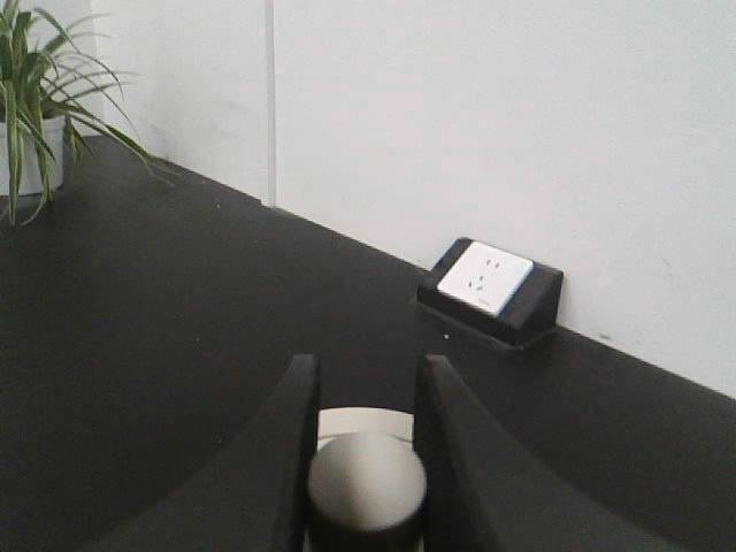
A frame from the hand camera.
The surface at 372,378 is 0cm above the tabletop.
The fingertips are 25cm off the tabletop.
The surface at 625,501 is 0cm above the tabletop.
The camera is 32cm above the tabletop.
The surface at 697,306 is 8cm above the tabletop.
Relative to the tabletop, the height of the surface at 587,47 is 31cm.
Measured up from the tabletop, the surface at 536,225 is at 11cm.
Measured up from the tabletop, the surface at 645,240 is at 13cm.
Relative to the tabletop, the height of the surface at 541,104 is 24cm.
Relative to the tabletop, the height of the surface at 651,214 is 16cm.
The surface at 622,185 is 18cm above the tabletop.
